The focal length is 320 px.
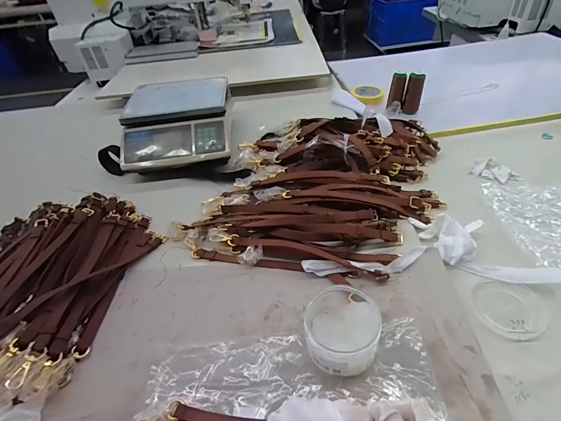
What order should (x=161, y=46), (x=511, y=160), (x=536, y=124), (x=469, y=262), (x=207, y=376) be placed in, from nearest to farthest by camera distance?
(x=207, y=376)
(x=469, y=262)
(x=511, y=160)
(x=536, y=124)
(x=161, y=46)

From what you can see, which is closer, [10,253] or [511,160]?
[10,253]

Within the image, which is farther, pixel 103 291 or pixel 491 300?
pixel 103 291

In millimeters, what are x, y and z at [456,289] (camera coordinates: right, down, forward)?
(272, 122, 486)

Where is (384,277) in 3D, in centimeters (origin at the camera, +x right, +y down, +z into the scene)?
(16.6, 10.6, 50.4)

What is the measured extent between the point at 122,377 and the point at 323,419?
0.306 m

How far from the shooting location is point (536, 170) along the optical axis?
0.711 m

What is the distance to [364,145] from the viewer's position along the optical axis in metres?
0.704

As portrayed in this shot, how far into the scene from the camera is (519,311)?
0.465m

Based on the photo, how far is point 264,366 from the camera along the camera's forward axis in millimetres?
426

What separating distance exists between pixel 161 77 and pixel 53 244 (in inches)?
39.56

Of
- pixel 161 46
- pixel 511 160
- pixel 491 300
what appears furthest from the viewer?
pixel 161 46

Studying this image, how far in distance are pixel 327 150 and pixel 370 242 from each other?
0.807 ft

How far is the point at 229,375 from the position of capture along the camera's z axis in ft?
1.403

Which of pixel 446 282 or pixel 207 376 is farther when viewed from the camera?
pixel 446 282

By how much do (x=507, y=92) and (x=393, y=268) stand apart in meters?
0.858

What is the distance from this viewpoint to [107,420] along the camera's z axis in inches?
15.97

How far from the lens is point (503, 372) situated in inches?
15.76

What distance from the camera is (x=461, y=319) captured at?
45.0 centimetres

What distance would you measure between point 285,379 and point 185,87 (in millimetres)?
822

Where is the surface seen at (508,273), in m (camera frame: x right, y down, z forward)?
(0.367, 0.102, 0.505)

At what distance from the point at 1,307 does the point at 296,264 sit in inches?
17.21

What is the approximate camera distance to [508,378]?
395mm
